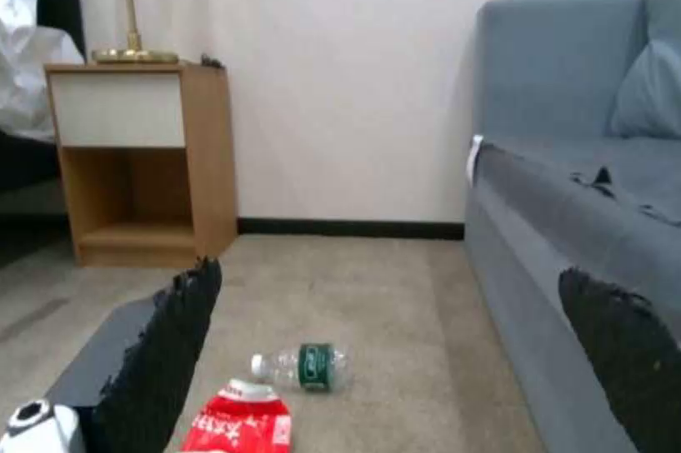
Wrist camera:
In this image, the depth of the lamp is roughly 1.13 m.
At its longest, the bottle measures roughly 0.18 m.
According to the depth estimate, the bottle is 0.73 m from the camera.
